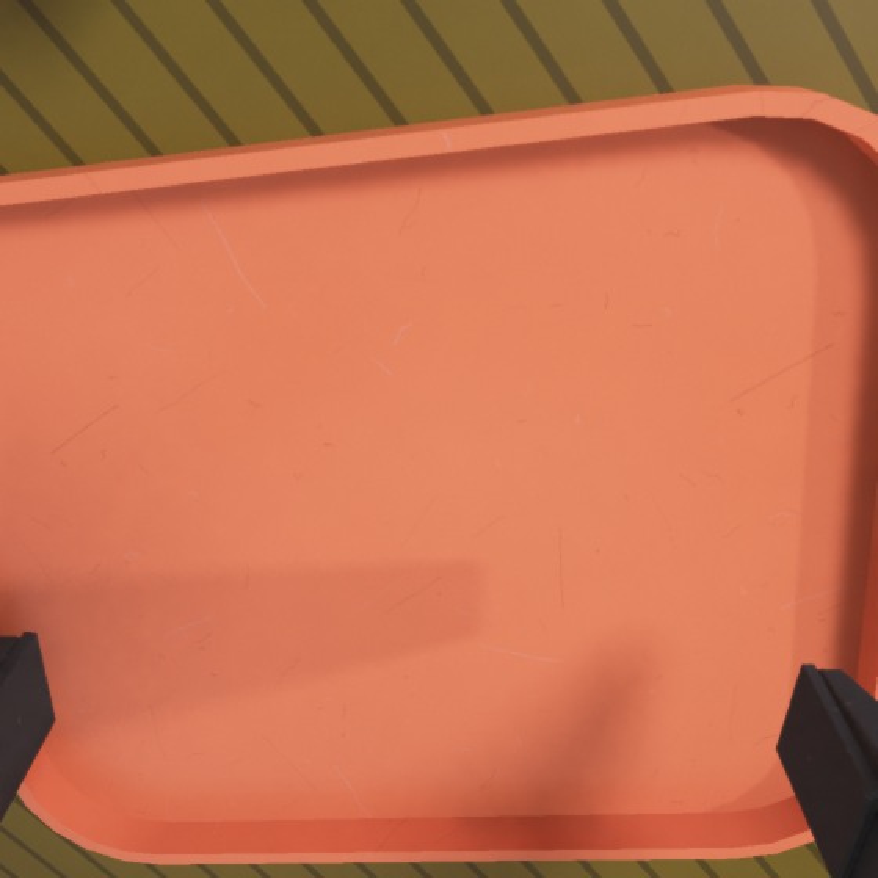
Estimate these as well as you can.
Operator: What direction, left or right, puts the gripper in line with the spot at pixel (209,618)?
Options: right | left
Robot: left
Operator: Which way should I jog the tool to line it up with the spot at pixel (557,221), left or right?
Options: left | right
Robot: right
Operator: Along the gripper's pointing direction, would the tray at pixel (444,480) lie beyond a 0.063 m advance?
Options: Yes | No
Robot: No
